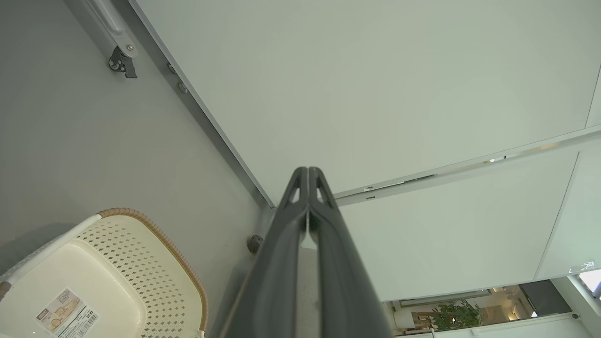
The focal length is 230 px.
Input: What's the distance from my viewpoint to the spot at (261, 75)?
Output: 67.3 centimetres.
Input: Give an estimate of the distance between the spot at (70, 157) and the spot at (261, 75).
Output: 48.0 centimetres.
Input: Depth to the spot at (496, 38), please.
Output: 56.5 centimetres.
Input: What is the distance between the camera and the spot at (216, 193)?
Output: 79.4 centimetres.
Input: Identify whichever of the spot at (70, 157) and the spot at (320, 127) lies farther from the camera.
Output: The spot at (320, 127).
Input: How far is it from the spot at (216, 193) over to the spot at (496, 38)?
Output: 92.6 centimetres.
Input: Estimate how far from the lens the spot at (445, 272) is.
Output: 120.0 centimetres.
